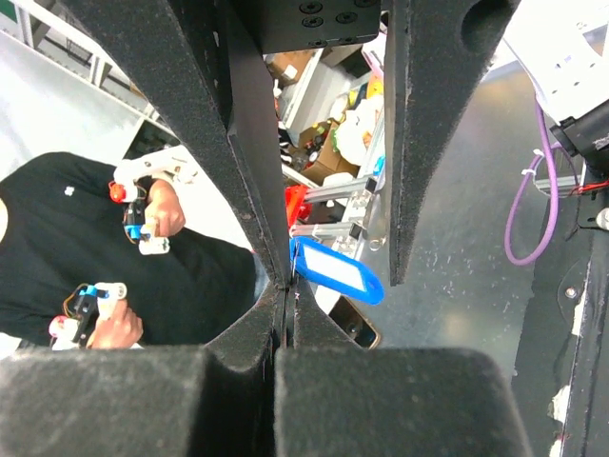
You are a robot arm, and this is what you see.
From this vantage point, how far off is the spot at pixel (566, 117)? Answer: About 15.5 inches.
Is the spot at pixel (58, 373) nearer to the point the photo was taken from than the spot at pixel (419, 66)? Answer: Yes.
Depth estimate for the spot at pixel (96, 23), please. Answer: About 2.4 inches.
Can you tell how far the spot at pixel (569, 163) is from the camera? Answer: About 20.2 inches.
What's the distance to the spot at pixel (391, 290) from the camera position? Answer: About 27.0 inches.
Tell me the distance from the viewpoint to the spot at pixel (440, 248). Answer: About 25.1 inches.
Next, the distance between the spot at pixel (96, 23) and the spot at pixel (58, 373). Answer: About 2.2 inches.
